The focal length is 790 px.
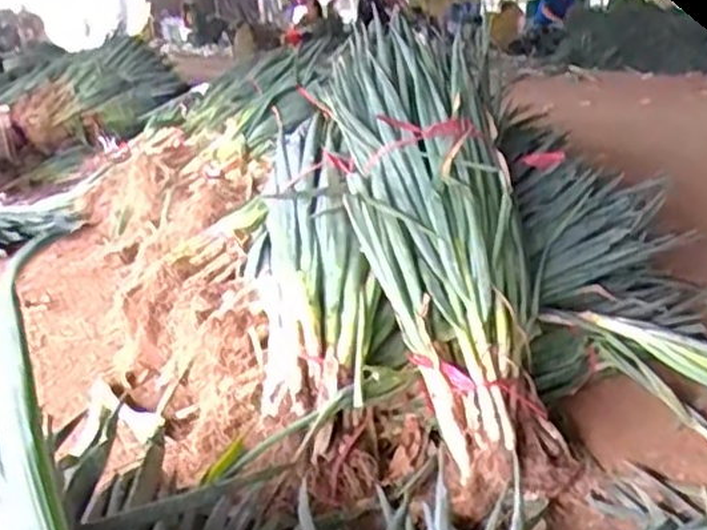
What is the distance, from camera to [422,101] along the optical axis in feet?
4.685

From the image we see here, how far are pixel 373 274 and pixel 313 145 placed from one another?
1.211 feet

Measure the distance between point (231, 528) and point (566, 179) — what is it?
3.126ft

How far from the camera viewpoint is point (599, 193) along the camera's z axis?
159.9cm

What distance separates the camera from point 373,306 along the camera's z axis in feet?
4.607

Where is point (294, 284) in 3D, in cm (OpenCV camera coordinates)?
(-10.7, 3.5, 145.2)

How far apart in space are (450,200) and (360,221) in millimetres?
165

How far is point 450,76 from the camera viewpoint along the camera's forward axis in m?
1.460

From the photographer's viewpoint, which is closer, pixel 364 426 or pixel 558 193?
pixel 364 426

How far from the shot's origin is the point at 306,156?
1596mm

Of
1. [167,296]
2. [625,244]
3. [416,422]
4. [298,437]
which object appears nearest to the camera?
[298,437]

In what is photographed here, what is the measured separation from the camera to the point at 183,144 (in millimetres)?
2403

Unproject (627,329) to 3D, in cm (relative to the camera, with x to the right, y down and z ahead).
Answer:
(51.5, 12.1, 149.0)

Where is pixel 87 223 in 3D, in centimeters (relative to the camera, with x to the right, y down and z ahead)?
(-91.8, -14.5, 272.6)

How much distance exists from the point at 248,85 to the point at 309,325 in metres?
1.338

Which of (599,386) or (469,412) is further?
(599,386)

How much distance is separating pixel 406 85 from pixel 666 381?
716 millimetres

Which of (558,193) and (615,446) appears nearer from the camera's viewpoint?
(615,446)

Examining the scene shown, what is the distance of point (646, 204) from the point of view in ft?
5.343

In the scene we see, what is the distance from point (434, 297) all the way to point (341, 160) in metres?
0.353

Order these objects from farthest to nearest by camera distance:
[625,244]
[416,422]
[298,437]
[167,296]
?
[167,296], [625,244], [416,422], [298,437]

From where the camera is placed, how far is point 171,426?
1.508 m

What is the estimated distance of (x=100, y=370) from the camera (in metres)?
1.808
